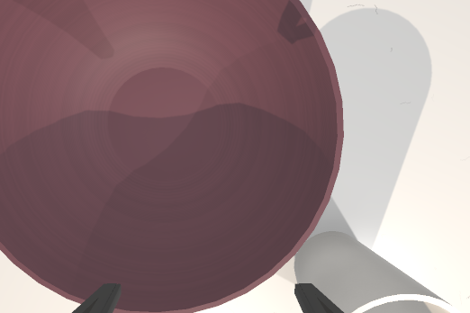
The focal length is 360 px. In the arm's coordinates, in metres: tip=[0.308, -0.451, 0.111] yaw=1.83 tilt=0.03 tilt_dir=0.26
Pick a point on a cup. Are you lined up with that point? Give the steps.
Cup: pixel (368, 283)
Spot straight below the gripper: (208, 201)
Offset right in the picture: about 0.079 m
Offset up in the picture: about -0.020 m
Picture right, in the arm's axes = (cos(yaw), sin(yaw)) = (cos(1.83), sin(1.83)) = (-0.256, 0.967)
Picture up, in the arm's axes = (-sin(yaw), cos(yaw)) = (-0.967, -0.256)
Move = offset right * picture right + offset up * picture up = 0.079 * (-0.256, 0.967) + (-0.020) * (-0.967, -0.256) = (-0.001, 0.082) m
New position = tip + move = (0.308, -0.451) + (-0.001, 0.082) = (0.307, -0.369) m
Distance to move = sqrt((-0.001)^2 + 0.082^2) = 0.082 m
Lined up (within 0.02 m)? 0.082 >= 0.02, so no
